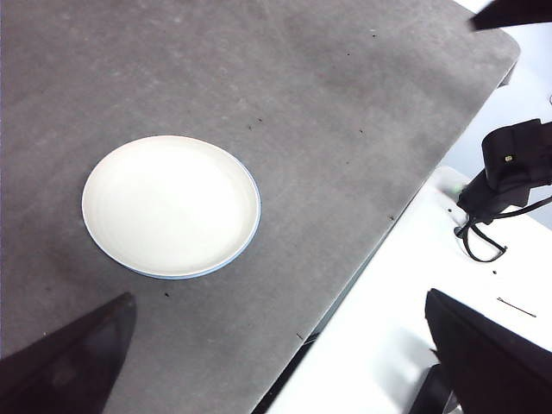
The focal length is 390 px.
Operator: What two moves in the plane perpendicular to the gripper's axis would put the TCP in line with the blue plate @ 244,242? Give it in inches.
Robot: Left: 1.9 inches, down: 5.5 inches
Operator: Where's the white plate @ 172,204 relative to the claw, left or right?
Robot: Left
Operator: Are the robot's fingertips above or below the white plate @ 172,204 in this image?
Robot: Below
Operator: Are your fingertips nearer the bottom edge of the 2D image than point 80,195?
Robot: Yes
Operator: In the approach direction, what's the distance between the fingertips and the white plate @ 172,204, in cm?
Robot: 36.6 centimeters
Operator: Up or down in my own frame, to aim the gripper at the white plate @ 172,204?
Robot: Down
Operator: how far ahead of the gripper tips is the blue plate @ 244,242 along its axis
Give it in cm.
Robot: 33.2 centimeters
